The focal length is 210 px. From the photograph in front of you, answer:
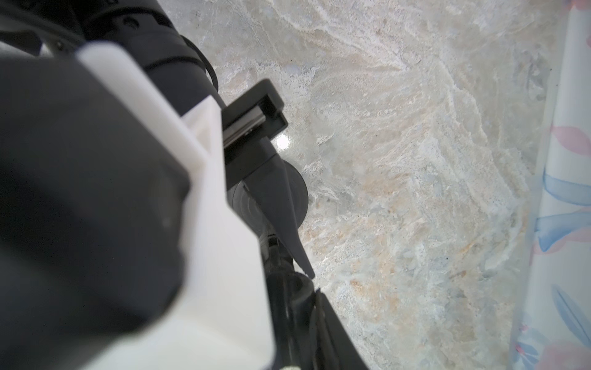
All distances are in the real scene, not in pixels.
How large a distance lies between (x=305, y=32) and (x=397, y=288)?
1.252ft

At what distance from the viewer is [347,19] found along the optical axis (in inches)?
10.07

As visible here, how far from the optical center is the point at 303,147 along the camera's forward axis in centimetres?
28.2

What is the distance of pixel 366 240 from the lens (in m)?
0.318

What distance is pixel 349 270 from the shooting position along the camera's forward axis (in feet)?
1.071

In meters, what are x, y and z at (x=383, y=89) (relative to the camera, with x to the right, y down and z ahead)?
(0.136, -0.119, 0.276)

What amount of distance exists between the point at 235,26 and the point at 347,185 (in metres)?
0.237

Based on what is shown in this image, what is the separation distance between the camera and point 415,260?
33.4 centimetres

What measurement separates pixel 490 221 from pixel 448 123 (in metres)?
0.172

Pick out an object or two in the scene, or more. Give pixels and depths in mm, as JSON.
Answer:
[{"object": "disc", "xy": [299, 192], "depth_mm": 282}]

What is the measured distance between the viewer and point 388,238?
321 millimetres

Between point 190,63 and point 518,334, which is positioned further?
point 518,334

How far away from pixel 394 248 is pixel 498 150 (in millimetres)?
205

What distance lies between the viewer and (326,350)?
6.3cm

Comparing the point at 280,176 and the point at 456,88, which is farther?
the point at 456,88

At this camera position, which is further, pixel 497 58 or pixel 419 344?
pixel 419 344

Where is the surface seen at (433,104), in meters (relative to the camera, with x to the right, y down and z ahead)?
(0.209, -0.104, 0.286)

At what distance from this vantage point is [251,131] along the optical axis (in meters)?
0.099
